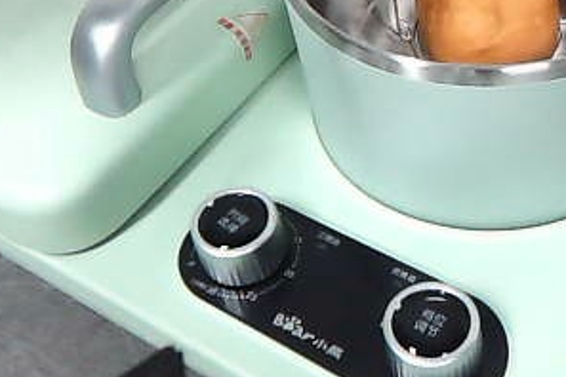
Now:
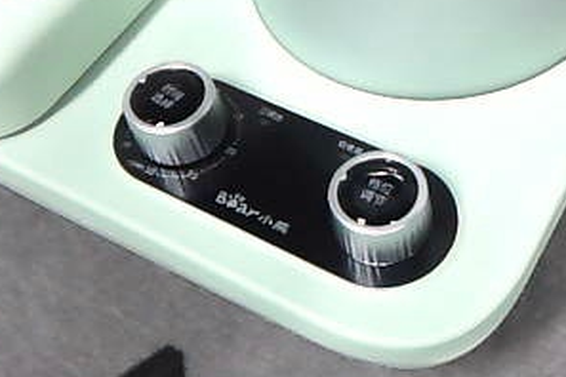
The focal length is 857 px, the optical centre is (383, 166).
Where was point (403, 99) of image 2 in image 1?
[455, 229]
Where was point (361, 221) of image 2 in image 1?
[413, 351]
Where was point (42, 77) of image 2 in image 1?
[116, 196]
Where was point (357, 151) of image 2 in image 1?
[411, 279]
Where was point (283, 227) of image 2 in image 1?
[336, 352]
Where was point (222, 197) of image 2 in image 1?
[279, 319]
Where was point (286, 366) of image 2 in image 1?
out of view
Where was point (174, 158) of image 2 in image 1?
[235, 279]
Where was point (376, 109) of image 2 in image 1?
[430, 237]
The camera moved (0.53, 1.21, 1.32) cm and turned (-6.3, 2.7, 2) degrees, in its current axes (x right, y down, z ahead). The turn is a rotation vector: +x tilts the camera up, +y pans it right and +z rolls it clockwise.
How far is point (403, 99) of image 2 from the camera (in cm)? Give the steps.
Match in image 1: (455, 229)
Lens distortion: small
Without the rotation = (455, 229) rotated by (6.3, -2.7, -2) degrees = (415, 133)
Parallax in y = 133 - 99 = 34 px
Pixels from centre = 133 - 166 = -33 px
Depth = (focal length * move down - pixels from centre * move ahead) / parallax = (857 * 1.21 - (-33) * 1.32) / 34 = (1036.97 - (-43.56)) / 34 = 1080.53 / 34 = 31.8 cm
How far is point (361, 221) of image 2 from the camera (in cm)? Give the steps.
Match in image 1: (413, 351)
Lens distortion: small
Without the rotation = (413, 351) rotated by (6.3, -2.7, -2) degrees = (377, 254)
Parallax in y = 254 - 221 = 33 px
Pixels from centre = 254 - 166 = 88 px
Depth = (focal length * move down - pixels from centre * move ahead) / parallax = (857 * 1.21 - 88 * 1.32) / 33 = (1036.97 - 116.16) / 33 = 920.81 / 33 = 27.9 cm
